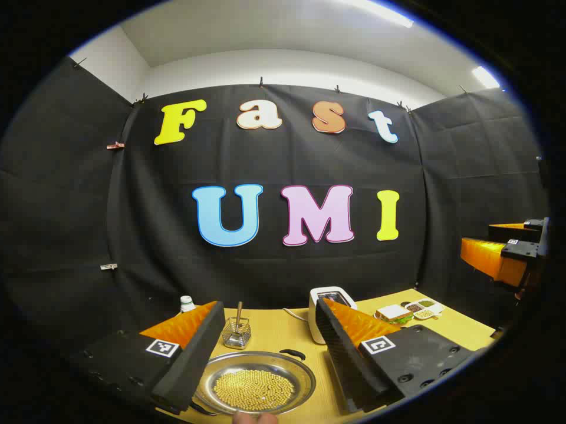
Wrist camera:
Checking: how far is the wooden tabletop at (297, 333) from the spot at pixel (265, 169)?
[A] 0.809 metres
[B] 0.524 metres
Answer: [A]
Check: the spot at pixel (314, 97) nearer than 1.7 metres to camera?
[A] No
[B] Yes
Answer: [B]
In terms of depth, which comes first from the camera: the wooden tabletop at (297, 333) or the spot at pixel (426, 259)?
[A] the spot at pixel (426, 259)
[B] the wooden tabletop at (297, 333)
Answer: [B]
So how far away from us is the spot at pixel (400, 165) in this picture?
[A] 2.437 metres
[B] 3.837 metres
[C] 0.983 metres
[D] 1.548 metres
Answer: [C]
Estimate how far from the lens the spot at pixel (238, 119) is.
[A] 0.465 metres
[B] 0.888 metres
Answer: [B]
